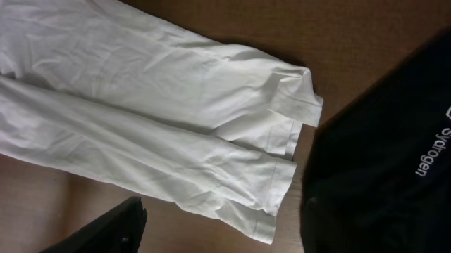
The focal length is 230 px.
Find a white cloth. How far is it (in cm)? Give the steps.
Position in the image: (152, 109)
Edge pixels: (116, 184), (171, 24)
Span in pixels = √((171 − 116)² + (184 − 24)²) = 169 px
Real span ≈ 24.9 cm
Distance = focal length × real span / span in pixels = 230 × 24.9 / 169 = 33.9 cm
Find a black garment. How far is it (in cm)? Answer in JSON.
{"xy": [376, 203], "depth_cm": 27.6}
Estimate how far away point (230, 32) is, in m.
0.29
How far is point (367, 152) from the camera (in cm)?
27.6
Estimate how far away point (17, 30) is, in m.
0.35
